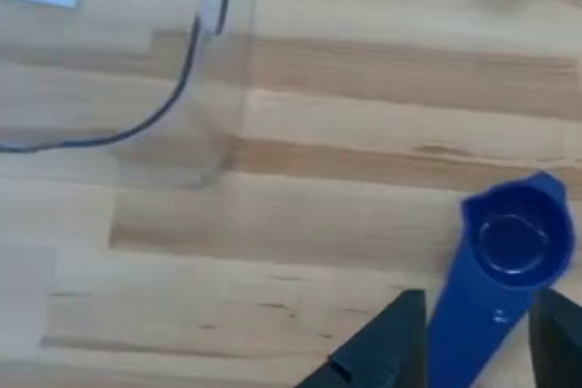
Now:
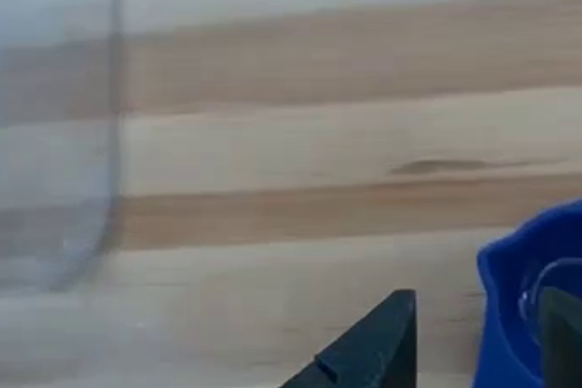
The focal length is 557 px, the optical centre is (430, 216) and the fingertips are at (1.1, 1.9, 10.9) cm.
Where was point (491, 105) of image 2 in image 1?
[477, 119]
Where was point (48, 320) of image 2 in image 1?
[183, 207]
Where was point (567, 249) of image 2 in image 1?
[511, 209]
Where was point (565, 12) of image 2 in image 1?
[527, 71]
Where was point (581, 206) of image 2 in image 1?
[524, 183]
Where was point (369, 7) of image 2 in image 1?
[410, 47]
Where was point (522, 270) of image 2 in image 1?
[483, 216]
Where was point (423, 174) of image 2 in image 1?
[430, 153]
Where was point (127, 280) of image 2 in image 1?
[237, 189]
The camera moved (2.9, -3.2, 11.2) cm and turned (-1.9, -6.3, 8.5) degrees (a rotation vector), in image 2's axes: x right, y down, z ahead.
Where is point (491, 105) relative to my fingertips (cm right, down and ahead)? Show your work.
In image 1: (477, 119)
Lens distortion: small
Corrected for the turn = (477, 119) rotated by (1.9, 6.3, -8.5) degrees = (523, 88)
Shift in x = 523 - 491 = 32 px
Pixels from centre = 523 - 430 = 93 px
Depth = (focal length * move right - pixels from centre * move ahead) / shift = (557 * 2.9 - 93 * 11.2) / 32 = (1615.3 - 1041.6) / 32 = 573.7 / 32 = 17.9 cm
Right of the camera = (x - centre x) * depth / focal length = (491 - 430) * 17.9 / 557 = 2.0 cm
Down from the camera = (y - centre y) * depth / focal length = (105 - 216) * 17.9 / 557 = -3.6 cm
From the fingertips = (right, down, depth) - fingertips = (2.0, -3.6, 17.9) - (1.1, 1.9, 10.9) = (0.9, -5.5, 7.0) cm
If I closed now, would that point be between the fingertips? no
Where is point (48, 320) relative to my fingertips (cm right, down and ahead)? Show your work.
In image 1: (183, 207)
Lens distortion: small
Corrected for the turn = (183, 207) rotated by (1.9, 6.3, -8.5) degrees = (253, 220)
Shift in x = 253 - 48 = 205 px
Pixels from centre = 253 - 430 = -177 px
Depth = (focal length * move right - pixels from centre * move ahead) / shift = (557 * 2.9 - (-177) * 11.2) / 205 = (1615.3 - (-1982.4)) / 205 = 3597.7 / 205 = 17.5 cm
Right of the camera = (x - centre x) * depth / focal length = (48 - 430) * 17.5 / 557 = -12.0 cm
Down from the camera = (y - centre y) * depth / focal length = (320 - 216) * 17.5 / 557 = 3.3 cm
From the fingertips = (right, down, depth) - fingertips = (-12.0, 3.3, 17.5) - (1.1, 1.9, 10.9) = (-13.1, 1.4, 6.6) cm
If I closed now, would that point be between the fingertips? no
